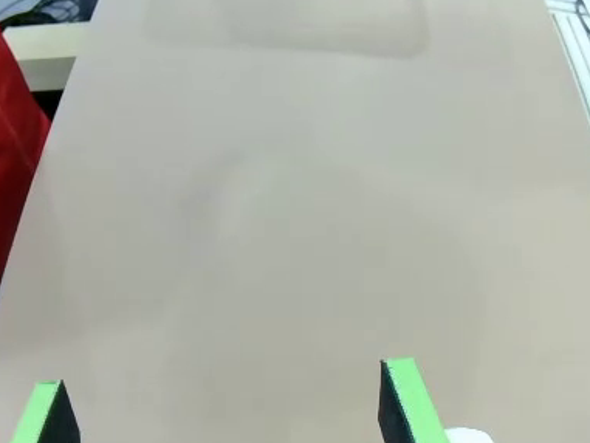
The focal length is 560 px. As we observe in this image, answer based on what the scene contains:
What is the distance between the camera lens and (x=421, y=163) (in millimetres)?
546

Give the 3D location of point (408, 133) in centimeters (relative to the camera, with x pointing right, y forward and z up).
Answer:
(11.6, 56.3, 8.8)

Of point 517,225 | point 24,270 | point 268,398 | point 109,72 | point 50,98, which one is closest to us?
point 268,398

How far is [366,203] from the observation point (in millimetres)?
522

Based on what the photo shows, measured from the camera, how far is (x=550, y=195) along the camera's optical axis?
0.54m

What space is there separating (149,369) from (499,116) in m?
0.44

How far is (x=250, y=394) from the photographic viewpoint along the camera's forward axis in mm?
431

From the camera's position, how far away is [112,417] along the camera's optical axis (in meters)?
0.41

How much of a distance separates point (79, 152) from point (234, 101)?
6.63 inches

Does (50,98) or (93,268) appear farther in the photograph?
(50,98)

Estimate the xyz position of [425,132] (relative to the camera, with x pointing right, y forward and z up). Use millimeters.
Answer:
(135, 565, 91)

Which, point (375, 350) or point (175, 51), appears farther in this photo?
point (175, 51)

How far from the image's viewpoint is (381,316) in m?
0.47

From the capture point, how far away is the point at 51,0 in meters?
1.96

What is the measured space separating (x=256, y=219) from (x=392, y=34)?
0.966ft

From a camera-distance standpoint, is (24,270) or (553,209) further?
(553,209)

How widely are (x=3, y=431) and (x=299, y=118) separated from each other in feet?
1.33

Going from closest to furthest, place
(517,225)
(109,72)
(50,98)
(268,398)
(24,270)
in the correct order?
(268,398) → (24,270) → (517,225) → (109,72) → (50,98)

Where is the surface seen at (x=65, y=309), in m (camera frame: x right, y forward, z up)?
(-0.197, 0.456, -0.076)

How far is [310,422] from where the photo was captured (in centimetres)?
42.3

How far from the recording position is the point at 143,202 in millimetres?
512

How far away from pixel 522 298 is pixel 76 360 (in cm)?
39.4

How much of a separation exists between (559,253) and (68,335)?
45.7 centimetres
